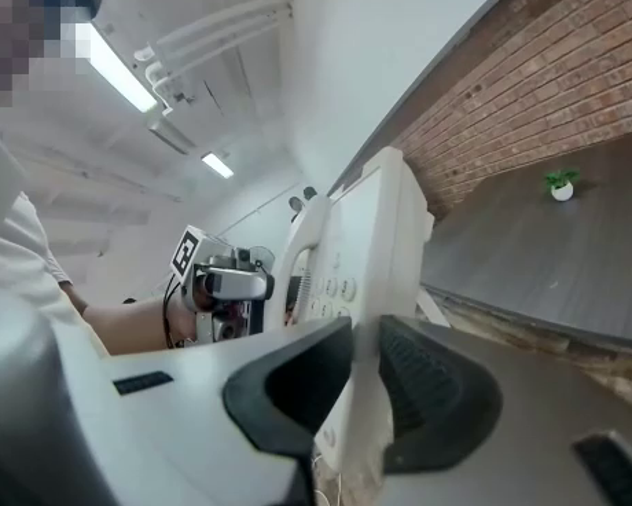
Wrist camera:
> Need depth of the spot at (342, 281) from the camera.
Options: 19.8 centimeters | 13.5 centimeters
13.5 centimeters
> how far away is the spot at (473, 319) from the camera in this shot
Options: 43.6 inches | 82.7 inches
43.6 inches
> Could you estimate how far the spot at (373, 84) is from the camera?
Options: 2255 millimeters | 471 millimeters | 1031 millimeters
1031 millimeters
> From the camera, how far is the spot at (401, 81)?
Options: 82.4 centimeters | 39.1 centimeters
82.4 centimeters
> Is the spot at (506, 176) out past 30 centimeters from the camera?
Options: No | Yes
Yes
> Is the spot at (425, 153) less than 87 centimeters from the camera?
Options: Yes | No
No
